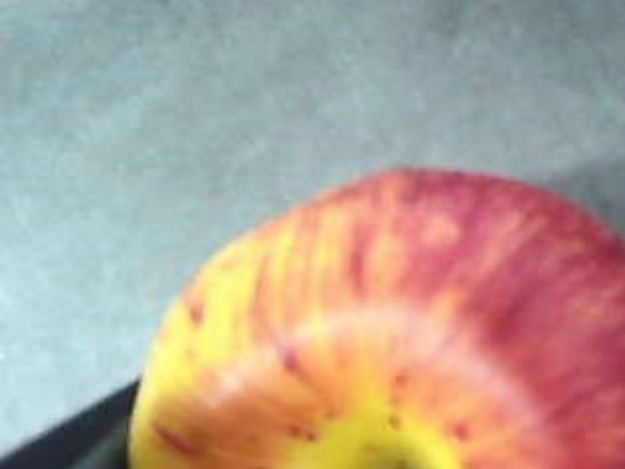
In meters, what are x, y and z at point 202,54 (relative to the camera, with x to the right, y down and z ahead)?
(-0.020, -0.033, 0.166)

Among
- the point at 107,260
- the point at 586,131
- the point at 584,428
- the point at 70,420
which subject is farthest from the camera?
the point at 107,260

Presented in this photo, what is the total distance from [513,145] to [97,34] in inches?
3.15

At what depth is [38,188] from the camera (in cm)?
17.2

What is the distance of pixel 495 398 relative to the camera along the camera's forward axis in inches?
3.44

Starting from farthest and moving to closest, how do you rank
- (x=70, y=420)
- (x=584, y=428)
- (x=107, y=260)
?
1. (x=107, y=260)
2. (x=70, y=420)
3. (x=584, y=428)

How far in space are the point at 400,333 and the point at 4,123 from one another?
11.1 centimetres

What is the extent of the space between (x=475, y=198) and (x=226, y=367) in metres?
0.032

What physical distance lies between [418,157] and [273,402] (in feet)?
0.228

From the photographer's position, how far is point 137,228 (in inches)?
6.51

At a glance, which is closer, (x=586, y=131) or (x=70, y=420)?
(x=70, y=420)

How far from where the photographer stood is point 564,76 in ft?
0.480

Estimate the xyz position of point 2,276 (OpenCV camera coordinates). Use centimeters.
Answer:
(-5.5, 0.7, 17.1)

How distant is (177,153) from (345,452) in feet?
0.277

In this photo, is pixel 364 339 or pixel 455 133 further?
pixel 455 133

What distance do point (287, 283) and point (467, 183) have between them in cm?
2.3

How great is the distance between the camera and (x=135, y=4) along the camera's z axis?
0.560 feet

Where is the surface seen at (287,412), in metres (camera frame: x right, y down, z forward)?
(-0.002, 0.018, 0.094)

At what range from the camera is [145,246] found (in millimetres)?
164

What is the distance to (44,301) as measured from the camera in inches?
6.64

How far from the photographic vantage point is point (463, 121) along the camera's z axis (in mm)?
151

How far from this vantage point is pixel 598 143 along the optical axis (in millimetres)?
143

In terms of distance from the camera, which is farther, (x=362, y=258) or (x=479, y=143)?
(x=479, y=143)
